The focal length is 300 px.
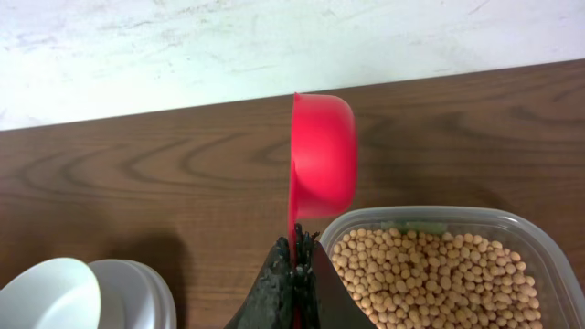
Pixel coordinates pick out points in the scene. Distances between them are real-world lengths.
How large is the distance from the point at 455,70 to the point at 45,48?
0.541 m

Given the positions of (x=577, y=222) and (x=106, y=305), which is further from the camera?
(x=577, y=222)

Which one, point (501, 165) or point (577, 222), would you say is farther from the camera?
point (501, 165)

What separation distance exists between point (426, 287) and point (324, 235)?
0.260 feet

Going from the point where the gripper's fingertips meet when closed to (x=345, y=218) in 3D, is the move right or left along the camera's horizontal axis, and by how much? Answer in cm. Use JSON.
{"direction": "right", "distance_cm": 4.4}

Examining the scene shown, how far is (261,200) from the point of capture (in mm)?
343

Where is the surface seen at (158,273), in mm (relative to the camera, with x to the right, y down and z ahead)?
(-135, 115, 304)

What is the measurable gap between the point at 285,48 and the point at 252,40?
0.138 ft

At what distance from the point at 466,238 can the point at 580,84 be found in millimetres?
277

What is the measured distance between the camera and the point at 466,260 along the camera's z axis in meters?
0.218

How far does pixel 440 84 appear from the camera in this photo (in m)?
0.385

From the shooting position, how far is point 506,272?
0.679ft

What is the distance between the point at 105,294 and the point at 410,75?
1.358 feet

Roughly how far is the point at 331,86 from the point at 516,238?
0.938ft

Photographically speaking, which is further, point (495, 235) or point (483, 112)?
point (483, 112)

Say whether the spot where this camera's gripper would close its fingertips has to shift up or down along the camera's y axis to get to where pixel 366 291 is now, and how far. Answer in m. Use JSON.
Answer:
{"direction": "down", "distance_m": 0.058}

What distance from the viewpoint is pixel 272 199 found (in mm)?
340

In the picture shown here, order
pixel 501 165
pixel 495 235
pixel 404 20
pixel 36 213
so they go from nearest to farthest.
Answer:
pixel 495 235
pixel 501 165
pixel 404 20
pixel 36 213

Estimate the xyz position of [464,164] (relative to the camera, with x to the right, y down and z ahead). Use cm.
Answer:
(18.7, 0.2, 31.4)

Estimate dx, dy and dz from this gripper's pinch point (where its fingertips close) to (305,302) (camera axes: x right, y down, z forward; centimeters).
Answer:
(0.4, -0.4, -3.0)

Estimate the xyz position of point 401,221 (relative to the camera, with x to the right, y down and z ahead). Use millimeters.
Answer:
(86, 45, 227)

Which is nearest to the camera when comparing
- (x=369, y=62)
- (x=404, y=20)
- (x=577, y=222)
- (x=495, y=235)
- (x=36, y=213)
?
(x=495, y=235)

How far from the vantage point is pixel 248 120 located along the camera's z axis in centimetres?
42.2

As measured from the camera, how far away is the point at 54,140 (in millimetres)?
494

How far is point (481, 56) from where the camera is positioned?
0.367 m

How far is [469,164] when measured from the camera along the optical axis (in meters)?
0.313

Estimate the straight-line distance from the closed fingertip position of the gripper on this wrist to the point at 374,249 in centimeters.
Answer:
15.0
